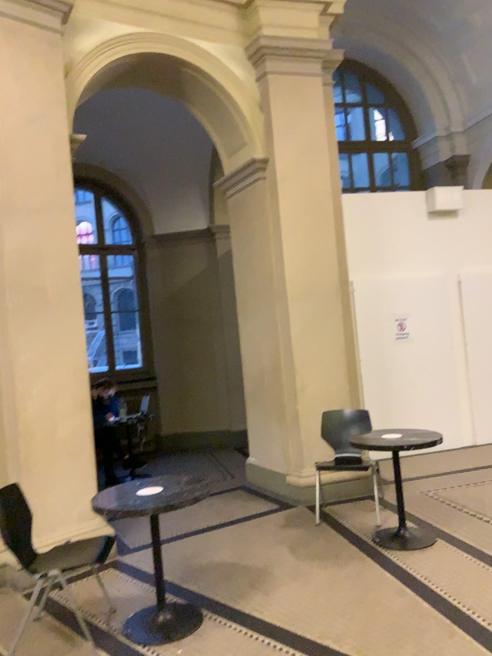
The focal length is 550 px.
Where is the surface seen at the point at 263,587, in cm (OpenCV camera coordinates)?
(11, 156, 321)

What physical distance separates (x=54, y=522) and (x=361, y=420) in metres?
2.50

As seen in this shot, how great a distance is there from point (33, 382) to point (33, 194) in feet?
4.37

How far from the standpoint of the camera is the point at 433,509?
13.9 ft

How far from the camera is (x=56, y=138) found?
4.04m

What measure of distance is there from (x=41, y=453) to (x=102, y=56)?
10.2 ft

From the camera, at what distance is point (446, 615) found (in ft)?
8.98

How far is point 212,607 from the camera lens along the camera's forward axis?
119 inches

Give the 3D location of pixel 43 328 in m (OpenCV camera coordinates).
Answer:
(-1.43, 0.05, 3.88)

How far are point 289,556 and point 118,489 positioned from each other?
136 cm

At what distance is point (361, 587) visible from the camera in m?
3.10

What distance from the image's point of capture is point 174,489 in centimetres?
287

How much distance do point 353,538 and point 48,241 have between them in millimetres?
3023

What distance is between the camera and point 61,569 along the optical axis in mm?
3658

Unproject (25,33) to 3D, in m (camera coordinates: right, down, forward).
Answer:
(-1.58, -2.07, 3.92)

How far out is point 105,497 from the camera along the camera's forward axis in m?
2.85

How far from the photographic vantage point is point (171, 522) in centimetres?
444

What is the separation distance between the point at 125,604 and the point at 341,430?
2.17m
